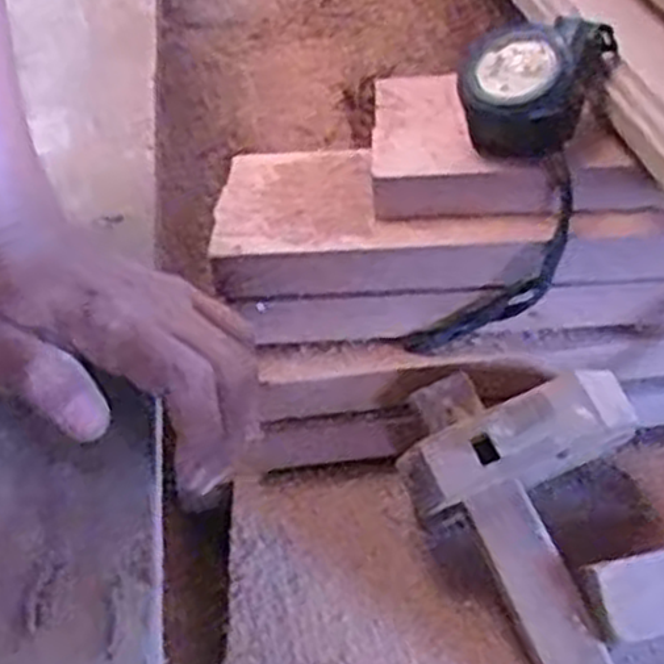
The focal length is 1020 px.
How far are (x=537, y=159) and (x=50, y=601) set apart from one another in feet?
0.933

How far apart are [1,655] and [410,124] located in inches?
12.48

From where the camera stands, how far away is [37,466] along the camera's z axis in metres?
0.404

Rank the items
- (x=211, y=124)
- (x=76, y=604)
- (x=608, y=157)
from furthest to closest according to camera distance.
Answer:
(x=211, y=124), (x=608, y=157), (x=76, y=604)

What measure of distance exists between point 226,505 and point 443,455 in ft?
0.425

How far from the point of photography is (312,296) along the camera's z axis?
1.682ft

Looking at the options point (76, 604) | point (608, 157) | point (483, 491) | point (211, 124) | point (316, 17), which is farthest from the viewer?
point (316, 17)

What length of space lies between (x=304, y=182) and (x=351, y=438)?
0.454 feet

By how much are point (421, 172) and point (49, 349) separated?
0.692 ft

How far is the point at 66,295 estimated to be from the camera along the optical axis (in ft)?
1.279

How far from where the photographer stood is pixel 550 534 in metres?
0.441

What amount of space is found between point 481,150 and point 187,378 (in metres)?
0.201

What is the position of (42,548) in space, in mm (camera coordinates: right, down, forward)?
(-105, 79, 375)

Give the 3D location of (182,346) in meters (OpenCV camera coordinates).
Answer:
(-0.055, 0.005, 0.376)

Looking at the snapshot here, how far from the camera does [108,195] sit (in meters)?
0.534

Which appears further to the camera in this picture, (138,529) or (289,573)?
(289,573)

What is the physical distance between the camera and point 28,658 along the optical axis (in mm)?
348

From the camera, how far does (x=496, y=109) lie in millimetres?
467

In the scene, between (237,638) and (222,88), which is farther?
(222,88)

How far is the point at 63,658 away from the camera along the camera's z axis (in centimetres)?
35.0

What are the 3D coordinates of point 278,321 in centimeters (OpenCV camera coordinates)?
(-2.7, -0.5, 51.4)

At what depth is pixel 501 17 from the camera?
0.924 metres

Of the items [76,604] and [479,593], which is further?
[479,593]
